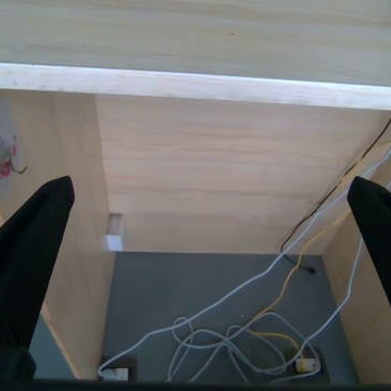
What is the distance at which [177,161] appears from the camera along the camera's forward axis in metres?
0.93

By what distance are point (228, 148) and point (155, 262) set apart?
489 millimetres

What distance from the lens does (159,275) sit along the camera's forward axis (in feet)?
3.82

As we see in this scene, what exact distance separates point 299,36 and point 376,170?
2.563ft

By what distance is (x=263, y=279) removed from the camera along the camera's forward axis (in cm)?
118.1

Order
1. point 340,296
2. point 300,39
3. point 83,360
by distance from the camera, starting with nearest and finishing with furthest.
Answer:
point 300,39 → point 83,360 → point 340,296

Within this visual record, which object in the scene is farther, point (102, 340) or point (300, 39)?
point (102, 340)

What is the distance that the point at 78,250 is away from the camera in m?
0.68

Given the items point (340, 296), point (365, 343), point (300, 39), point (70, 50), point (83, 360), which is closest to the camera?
point (70, 50)

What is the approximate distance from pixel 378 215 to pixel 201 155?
32.11 inches

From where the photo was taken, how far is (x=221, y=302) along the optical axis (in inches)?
44.34

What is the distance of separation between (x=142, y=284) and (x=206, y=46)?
3.229 ft

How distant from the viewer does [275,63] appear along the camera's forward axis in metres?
0.23

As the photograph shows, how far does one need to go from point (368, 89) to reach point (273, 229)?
37.78 inches

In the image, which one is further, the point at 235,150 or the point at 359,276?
the point at 359,276

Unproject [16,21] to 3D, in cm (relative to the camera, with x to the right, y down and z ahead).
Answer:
(-12.7, -12.4, 25.7)

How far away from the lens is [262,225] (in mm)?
1133

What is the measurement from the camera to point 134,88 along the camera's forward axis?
0.22 meters

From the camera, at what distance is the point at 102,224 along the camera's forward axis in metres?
0.95

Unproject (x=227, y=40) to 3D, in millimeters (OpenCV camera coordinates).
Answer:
(23, -109, 259)

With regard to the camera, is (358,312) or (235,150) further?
(358,312)

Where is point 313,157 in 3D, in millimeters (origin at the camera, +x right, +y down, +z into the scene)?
(304, -98, 942)

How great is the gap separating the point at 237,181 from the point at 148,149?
0.26m
